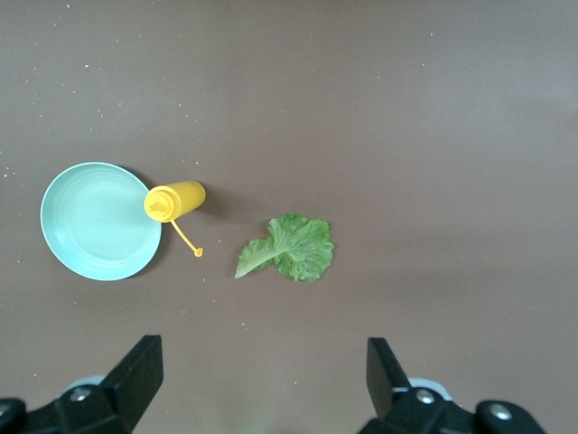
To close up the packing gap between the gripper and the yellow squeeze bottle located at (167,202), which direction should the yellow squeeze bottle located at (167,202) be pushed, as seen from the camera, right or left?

Right.

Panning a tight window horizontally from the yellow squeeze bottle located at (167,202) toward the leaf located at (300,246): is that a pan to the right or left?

Right.

